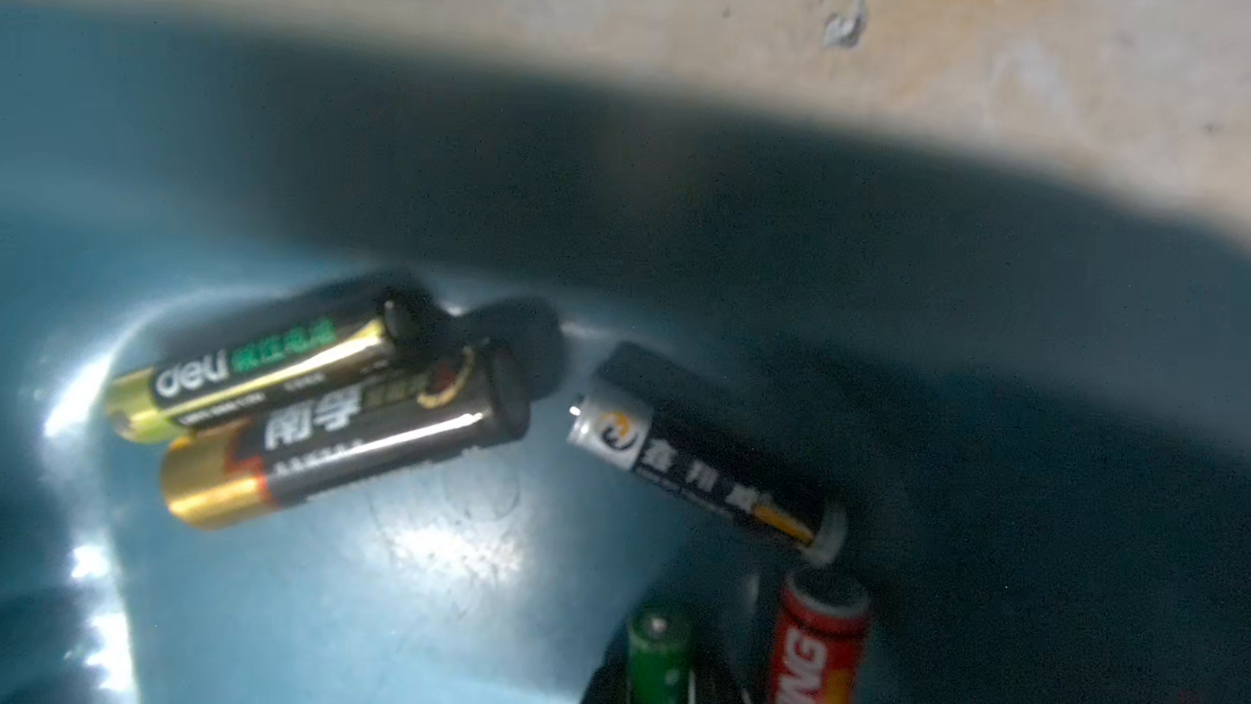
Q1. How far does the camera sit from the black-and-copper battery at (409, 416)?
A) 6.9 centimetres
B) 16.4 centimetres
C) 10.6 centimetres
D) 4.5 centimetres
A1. A

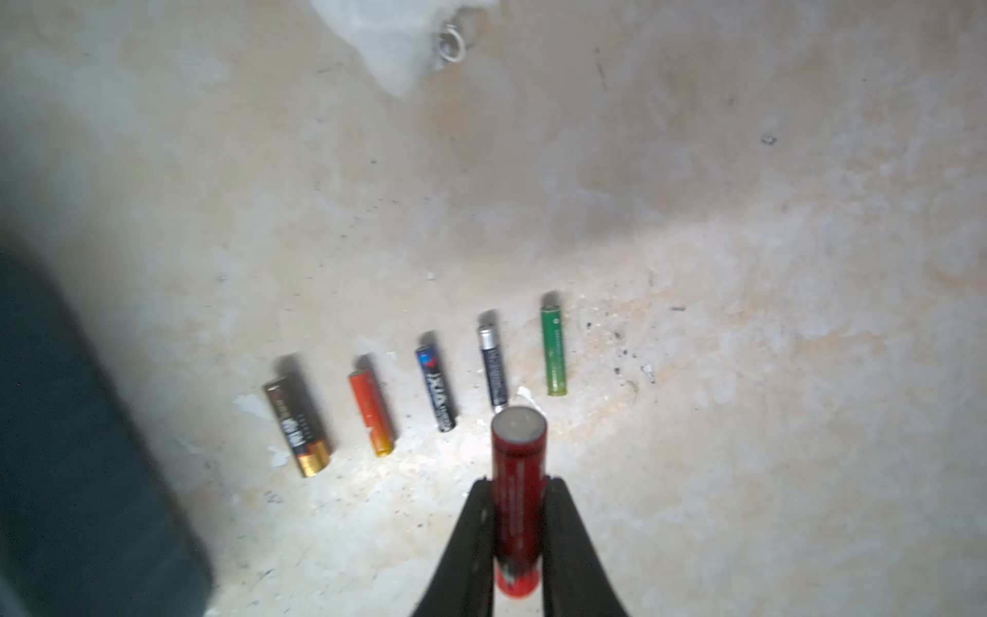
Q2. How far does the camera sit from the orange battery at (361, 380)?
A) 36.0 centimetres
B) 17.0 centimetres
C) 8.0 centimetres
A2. B

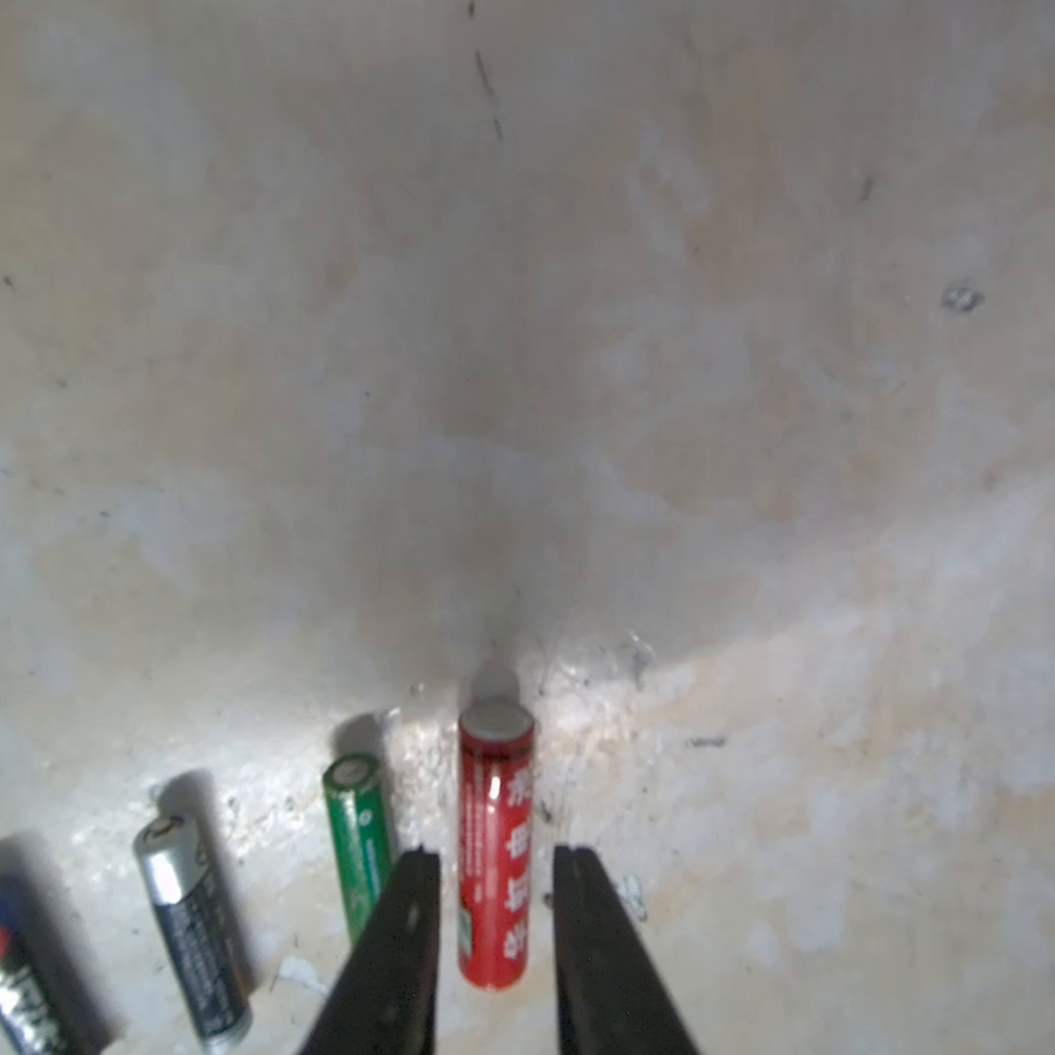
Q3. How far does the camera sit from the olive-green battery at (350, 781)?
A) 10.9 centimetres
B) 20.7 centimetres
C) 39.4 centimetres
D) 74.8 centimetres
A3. A

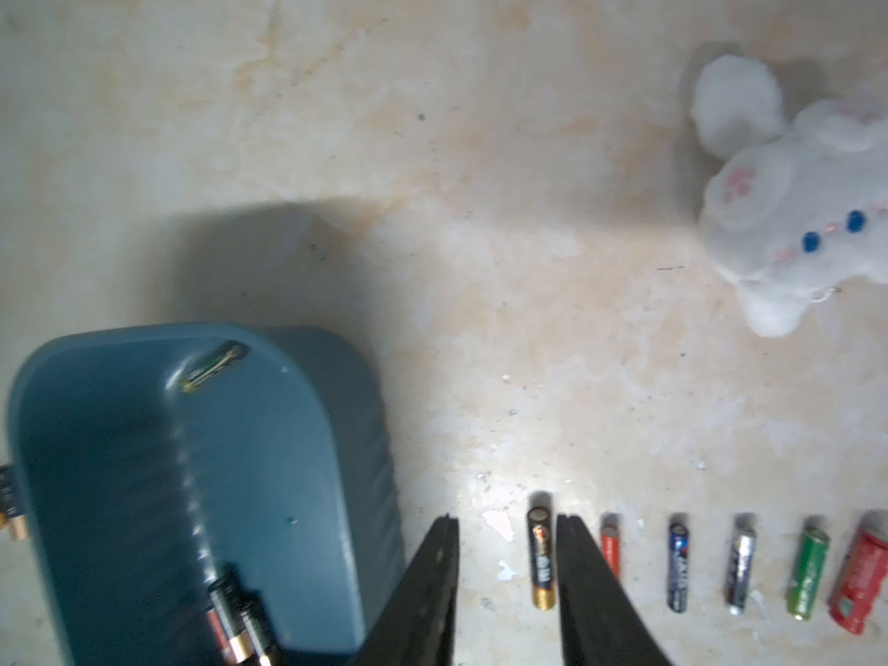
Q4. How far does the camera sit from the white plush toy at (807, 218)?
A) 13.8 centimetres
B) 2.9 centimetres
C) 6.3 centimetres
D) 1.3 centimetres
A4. A

